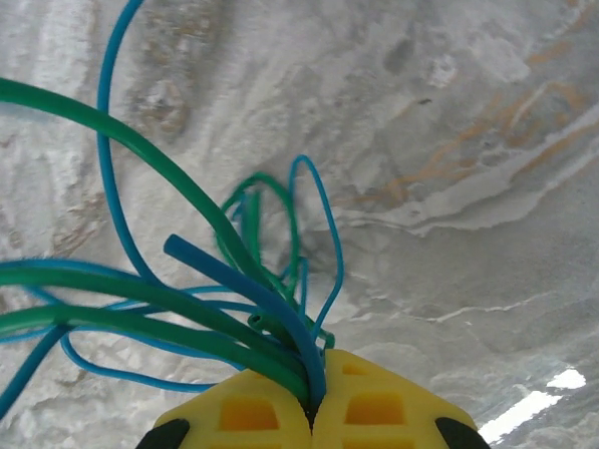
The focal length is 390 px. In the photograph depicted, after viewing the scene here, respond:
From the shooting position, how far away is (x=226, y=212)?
155 mm

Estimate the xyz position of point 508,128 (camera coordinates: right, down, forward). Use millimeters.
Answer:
(58, -27, 108)

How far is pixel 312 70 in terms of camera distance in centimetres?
13.1

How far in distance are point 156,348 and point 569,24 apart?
19.8cm

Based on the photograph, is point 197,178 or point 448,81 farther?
point 197,178

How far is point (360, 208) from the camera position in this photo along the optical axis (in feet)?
0.429

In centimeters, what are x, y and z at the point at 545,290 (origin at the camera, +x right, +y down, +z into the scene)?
(7.0, 1.9, 11.0)

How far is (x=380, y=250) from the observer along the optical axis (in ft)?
0.426

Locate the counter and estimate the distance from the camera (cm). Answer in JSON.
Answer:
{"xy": [467, 137], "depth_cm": 11.3}

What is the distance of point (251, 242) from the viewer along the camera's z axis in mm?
152

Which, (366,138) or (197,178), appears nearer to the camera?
(366,138)

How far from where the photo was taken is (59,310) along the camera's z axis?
61mm

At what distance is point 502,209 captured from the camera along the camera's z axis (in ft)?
0.367

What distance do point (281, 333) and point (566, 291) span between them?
0.086 metres

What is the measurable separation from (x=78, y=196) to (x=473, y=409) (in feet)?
0.638

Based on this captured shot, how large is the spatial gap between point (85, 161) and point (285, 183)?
0.109 metres

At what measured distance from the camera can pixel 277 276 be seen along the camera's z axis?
149 mm

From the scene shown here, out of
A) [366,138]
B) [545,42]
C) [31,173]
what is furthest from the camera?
[31,173]
